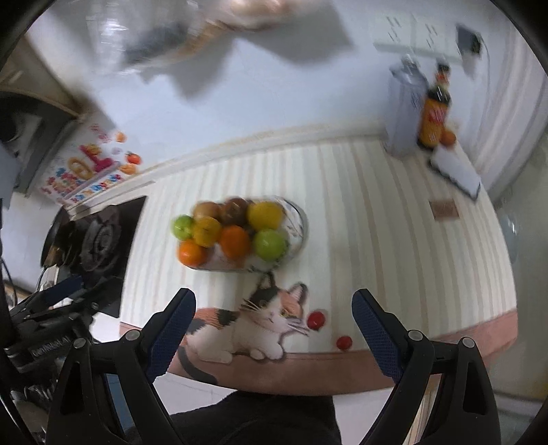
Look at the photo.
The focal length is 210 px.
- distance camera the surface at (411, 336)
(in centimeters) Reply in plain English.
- The surface at (411, 336) sits about 6.4 centimetres away.
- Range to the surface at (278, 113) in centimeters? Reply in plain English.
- That's 45.7 centimetres.
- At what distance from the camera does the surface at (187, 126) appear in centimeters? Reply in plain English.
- Its depth is about 47.8 centimetres.
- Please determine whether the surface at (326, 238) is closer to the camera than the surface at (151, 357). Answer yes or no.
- No
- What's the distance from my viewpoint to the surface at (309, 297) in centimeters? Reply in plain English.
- It's about 35.1 centimetres away.
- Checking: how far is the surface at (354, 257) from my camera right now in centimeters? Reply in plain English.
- About 36.3 centimetres from the camera.
